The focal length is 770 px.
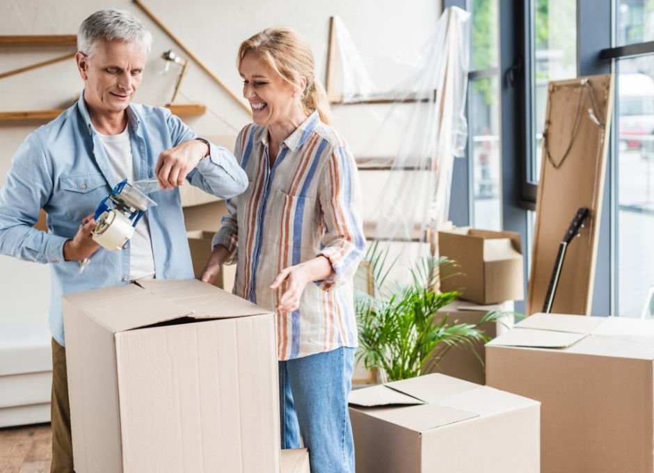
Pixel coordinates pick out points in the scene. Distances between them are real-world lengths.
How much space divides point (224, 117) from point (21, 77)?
1007 millimetres

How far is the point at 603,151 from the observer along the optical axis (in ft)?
8.84

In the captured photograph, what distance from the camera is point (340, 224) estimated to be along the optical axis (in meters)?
1.48

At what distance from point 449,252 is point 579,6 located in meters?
1.10

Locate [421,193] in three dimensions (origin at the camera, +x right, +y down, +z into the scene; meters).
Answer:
(0.45, -0.20, 3.67)

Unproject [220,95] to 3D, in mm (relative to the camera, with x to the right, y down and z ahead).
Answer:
(-550, -730, 3984)

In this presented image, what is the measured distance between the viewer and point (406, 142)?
12.2 feet

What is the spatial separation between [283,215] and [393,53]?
282 centimetres

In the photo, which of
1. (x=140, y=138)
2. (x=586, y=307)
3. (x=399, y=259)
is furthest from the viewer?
(x=399, y=259)

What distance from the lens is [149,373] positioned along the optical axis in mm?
1160

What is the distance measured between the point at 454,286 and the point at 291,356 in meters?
1.75

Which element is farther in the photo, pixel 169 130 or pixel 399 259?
pixel 399 259

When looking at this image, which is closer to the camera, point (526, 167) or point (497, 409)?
point (497, 409)

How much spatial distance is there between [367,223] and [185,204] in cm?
91

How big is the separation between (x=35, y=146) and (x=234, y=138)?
7.98 feet

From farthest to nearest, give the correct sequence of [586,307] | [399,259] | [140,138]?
[399,259] > [586,307] > [140,138]

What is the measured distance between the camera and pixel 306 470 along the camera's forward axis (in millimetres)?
1539

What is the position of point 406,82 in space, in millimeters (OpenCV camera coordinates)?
(390, -754, 3762)

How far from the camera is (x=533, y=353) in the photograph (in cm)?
219

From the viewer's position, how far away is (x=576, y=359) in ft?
6.95

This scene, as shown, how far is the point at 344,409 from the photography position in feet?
5.17

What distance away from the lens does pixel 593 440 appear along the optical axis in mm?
2117
